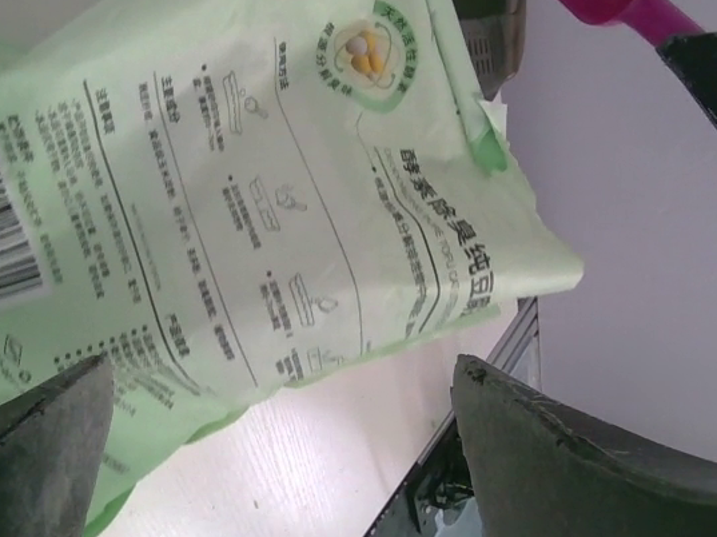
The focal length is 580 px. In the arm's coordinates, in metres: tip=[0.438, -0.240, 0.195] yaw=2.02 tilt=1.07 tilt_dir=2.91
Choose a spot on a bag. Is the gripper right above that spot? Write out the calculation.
Bag: pixel (203, 194)
Going straight down, the gripper lands at: (85, 322)
Gap right in the image ≈ 0.044 m
Gap up in the image ≈ 0.048 m
Image right, in the arm's axes = (cos(yaw), sin(yaw)) = (cos(2.02), sin(2.02)) = (-0.434, 0.901)
Image up, in the arm's axes = (-sin(yaw), cos(yaw)) = (-0.901, -0.434)
Move = gap right × image right + gap up × image up = 0.044 × (-0.434, 0.901) + 0.048 × (-0.901, -0.434) = (-0.062, 0.019) m
Target = tip + move = (0.438, -0.240) + (-0.062, 0.019) = (0.376, -0.221) m
Length of the move = √((-0.062)² + 0.019²) = 0.065 m
Lined up (within 0.02 m)? 0.065 ≥ 0.02, so no
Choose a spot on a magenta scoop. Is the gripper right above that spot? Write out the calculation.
Magenta scoop: pixel (604, 0)
Going straight down, the gripper lands at: (85, 322)
Gap right in the image ≈ 0.344 m
Gap up in the image ≈ 0.185 m
Image right, in the arm's axes = (cos(yaw), sin(yaw)) = (cos(2.02), sin(2.02)) = (-0.434, 0.901)
Image up, in the arm's axes = (-sin(yaw), cos(yaw)) = (-0.901, -0.434)
Move = gap right × image right + gap up × image up = 0.344 × (-0.434, 0.901) + 0.185 × (-0.901, -0.434) = (-0.316, 0.230) m
Target = tip + move = (0.438, -0.240) + (-0.316, 0.230) = (0.122, -0.010) m
Length of the move = √((-0.316)² + 0.230²) = 0.391 m
Lined up (within 0.02 m)? 0.391 ≥ 0.02, so no
